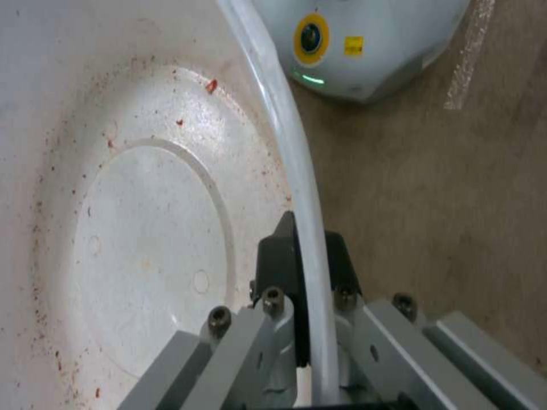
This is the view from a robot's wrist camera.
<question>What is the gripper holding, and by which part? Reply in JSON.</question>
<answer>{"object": "white container", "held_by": "rim"}</answer>
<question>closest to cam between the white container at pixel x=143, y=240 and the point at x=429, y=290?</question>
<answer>the white container at pixel x=143, y=240</answer>
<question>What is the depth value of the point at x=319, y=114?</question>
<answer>88.8 cm</answer>
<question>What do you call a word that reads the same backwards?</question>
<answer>A palindrome</answer>
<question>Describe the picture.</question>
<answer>A gripper holds the rim of a white container with reddish specks inside, above a brown floor with a pale rounded device nearby.</answer>
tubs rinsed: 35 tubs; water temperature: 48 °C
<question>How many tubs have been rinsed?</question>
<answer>35 tubs</answer>
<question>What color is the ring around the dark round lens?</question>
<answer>The ring is yellow.</answer>
